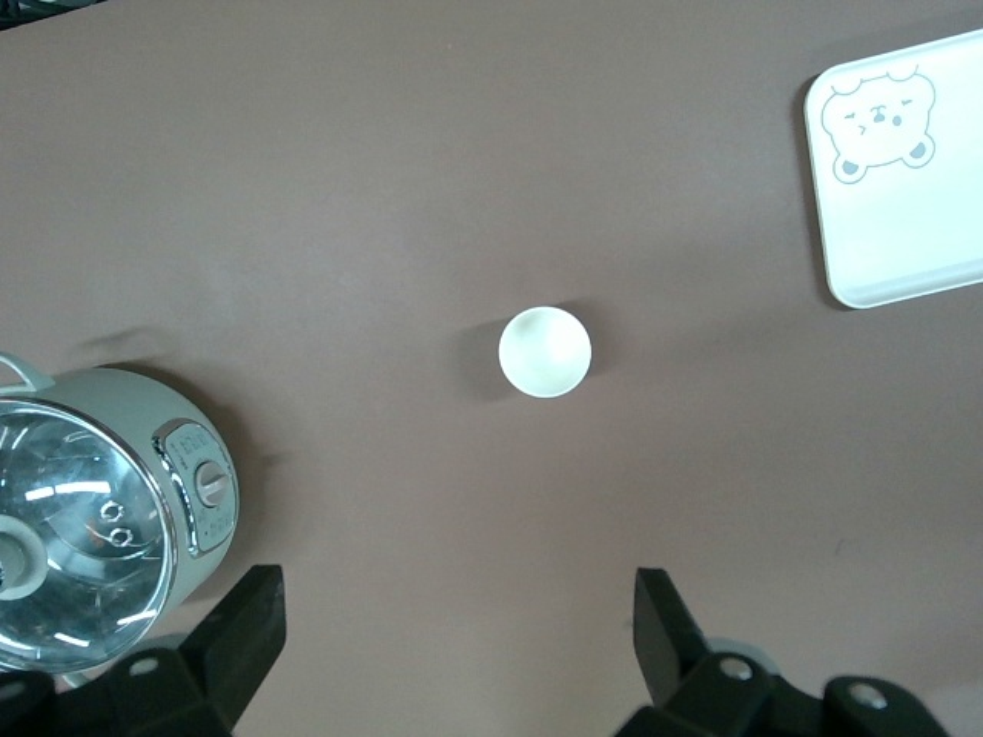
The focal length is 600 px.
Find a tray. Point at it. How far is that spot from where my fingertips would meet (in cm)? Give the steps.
Where the fingertips would meet: at (459, 600), depth ≈ 16.4 cm
Tray: at (893, 118), depth ≈ 54.2 cm
Ahead = object depth - fingertip depth = 54.2 - 16.4 = 37.8 cm
Right of the fingertips ≈ 37.5 cm
Down from the fingertips ≈ -29.8 cm
Straight-line distance = sqrt(ahead^2 + right^2 + down^2) = sqrt(37.8^2 + 37.5^2 + (-29.8)^2) = 61.0 cm
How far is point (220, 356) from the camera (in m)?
0.591
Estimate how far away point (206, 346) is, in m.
0.589
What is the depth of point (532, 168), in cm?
55.6
